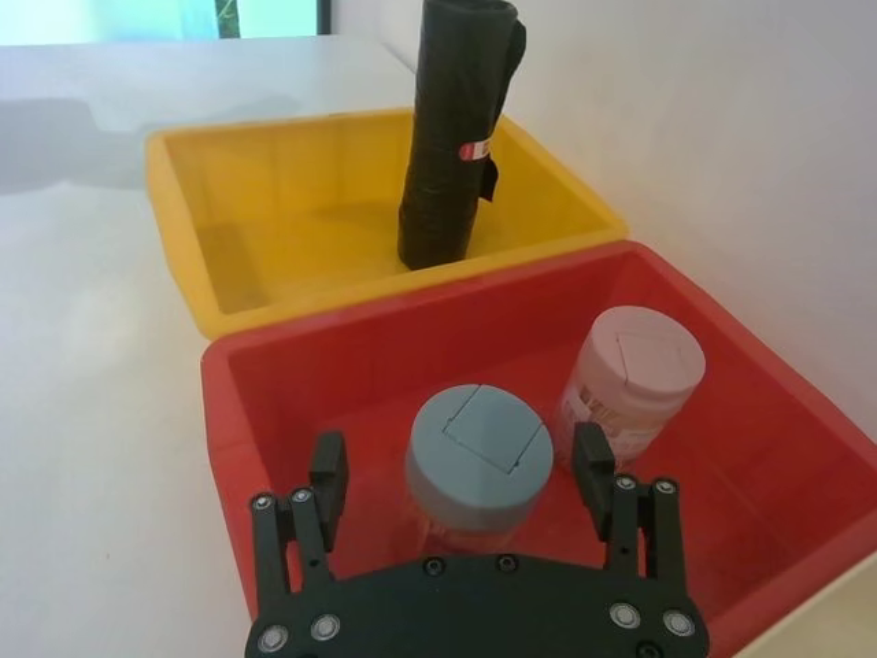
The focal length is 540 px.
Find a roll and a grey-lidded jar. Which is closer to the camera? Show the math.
Roll: pixel (452, 130), depth ~ 29.5 cm
Grey-lidded jar: pixel (481, 453), depth ~ 18.0 cm
Depths: 18.0 < 29.5
Closer: grey-lidded jar
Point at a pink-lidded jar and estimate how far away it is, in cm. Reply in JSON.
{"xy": [632, 377], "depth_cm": 21.4}
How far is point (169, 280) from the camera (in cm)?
33.3
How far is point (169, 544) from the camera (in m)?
0.226
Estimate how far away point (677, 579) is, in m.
0.122
